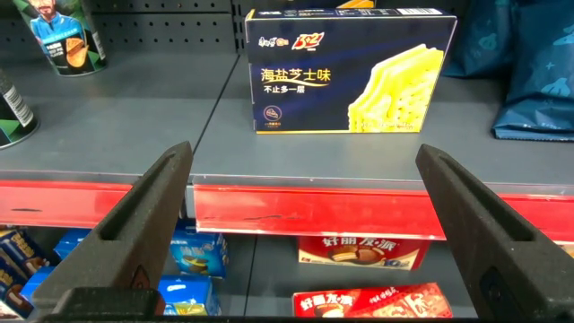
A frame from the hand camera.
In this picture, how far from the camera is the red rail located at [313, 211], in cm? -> About 24.8cm.
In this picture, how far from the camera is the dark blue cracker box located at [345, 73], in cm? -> About 26.6cm.
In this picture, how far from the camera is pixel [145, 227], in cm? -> About 7.9cm.
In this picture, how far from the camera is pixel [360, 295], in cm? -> About 48.4cm.
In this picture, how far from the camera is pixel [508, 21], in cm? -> About 34.1cm.
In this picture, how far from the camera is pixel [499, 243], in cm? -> About 7.4cm.
